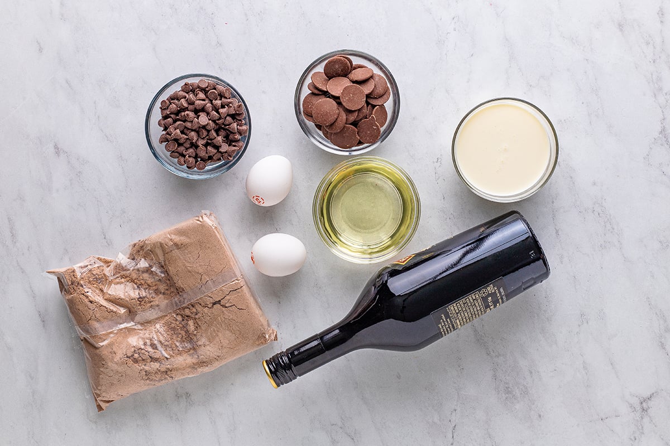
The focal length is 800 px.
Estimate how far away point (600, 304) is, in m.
0.849
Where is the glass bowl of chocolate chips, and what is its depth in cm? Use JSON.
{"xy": [198, 126], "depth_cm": 79.0}
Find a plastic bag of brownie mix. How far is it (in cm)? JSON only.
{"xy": [161, 310], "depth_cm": 81.6}
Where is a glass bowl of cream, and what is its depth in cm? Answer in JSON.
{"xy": [505, 150], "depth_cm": 80.7}
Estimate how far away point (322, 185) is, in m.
0.816
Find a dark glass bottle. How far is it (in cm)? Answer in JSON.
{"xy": [427, 295], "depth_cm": 75.4}
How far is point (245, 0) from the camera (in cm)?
85.0
